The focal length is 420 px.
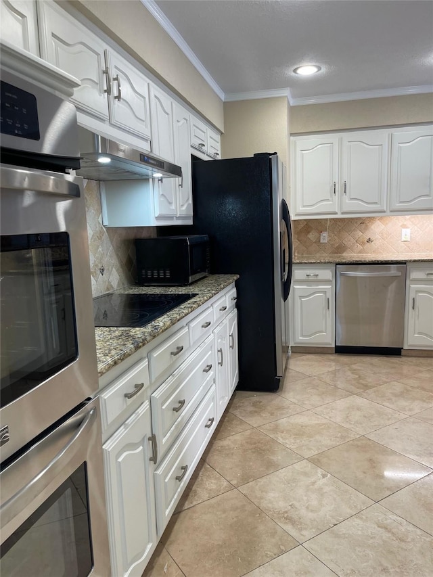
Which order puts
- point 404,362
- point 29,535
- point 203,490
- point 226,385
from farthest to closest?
point 404,362, point 226,385, point 203,490, point 29,535

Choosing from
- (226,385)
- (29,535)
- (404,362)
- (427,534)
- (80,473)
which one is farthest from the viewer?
(404,362)

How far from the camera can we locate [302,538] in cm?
174

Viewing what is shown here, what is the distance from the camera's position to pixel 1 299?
756 mm

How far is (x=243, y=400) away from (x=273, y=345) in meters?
0.46

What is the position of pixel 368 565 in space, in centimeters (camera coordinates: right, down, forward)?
(57, 105, 159)

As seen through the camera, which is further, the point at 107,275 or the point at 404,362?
the point at 404,362

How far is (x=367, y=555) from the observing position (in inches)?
64.6

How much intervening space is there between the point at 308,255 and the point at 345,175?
2.91 feet

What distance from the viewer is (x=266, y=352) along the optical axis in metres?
3.17

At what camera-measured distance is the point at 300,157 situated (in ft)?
13.4

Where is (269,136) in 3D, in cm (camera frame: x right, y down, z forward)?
(47, -135, 374)

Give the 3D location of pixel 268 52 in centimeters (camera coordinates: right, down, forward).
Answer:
(35, -159, 284)

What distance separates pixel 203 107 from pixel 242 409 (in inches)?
87.2

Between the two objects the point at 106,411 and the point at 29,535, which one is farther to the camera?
the point at 106,411

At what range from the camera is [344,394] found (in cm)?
318

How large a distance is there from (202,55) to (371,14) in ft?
3.49

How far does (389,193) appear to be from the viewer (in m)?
3.96

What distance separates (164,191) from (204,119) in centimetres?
106

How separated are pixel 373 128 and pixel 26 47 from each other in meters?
3.43

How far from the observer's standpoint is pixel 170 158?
2557 mm

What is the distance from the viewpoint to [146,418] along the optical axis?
1.47 metres

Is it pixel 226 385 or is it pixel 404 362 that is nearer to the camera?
pixel 226 385
